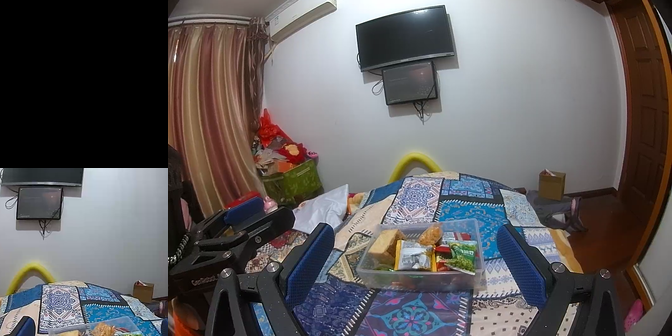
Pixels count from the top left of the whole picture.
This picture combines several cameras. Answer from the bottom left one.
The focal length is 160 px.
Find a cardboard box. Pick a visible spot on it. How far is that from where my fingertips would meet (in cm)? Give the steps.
Where the fingertips would meet: at (98, 314), depth ≈ 13.1 cm
Cardboard box: at (142, 291), depth ≈ 151.4 cm
Forward = object depth - fingertip depth = 151.4 - 13.1 = 138.3 cm
Right of the fingertips ≈ 43.1 cm
Down from the fingertips ≈ 14.5 cm
Distance = sqrt(forward^2 + right^2 + down^2) = sqrt(138.3^2 + 43.1^2 + 14.5^2) = 145.6 cm
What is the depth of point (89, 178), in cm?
131.7
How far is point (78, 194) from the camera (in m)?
1.339
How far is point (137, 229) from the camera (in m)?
1.630
